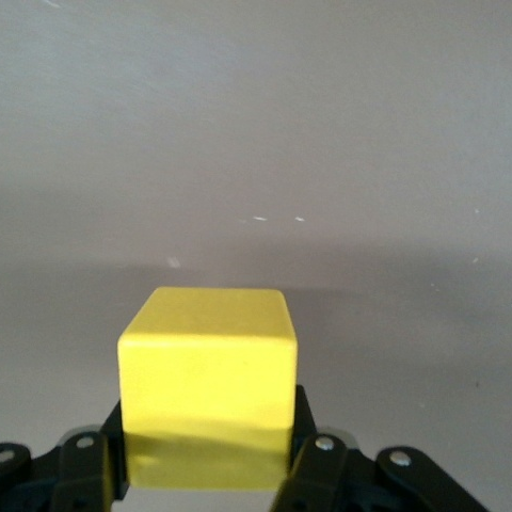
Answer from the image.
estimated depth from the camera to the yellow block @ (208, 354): 11.5 cm
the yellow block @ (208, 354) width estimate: 4.9 cm
